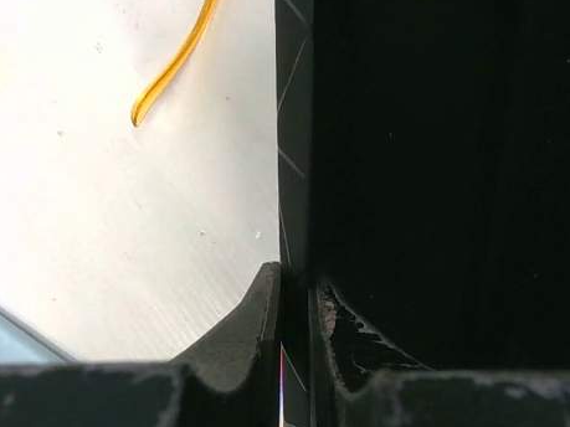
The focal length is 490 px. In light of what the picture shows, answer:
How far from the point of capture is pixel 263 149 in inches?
7.66

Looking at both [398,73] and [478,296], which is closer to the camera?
[398,73]

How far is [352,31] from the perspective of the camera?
0.15m

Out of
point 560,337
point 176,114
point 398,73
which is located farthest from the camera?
point 176,114

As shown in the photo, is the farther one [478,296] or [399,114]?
[478,296]

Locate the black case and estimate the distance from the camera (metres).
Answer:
(481, 163), 0.169 metres

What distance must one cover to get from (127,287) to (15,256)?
6.4cm

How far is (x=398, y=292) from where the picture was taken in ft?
0.57

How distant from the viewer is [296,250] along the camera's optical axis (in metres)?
0.15

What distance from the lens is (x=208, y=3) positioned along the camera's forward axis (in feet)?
0.62

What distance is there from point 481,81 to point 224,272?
0.414 feet

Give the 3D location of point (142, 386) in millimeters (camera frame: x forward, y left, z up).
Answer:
(33, 10, -12)

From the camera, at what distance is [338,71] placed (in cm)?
15.1

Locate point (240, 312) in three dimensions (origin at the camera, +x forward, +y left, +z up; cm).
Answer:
(10.3, 0.9, -2.1)

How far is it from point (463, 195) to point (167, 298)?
135 mm

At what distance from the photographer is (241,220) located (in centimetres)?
20.3

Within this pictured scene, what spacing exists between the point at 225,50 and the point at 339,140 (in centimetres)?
6.8

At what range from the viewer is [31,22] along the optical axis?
21.5cm
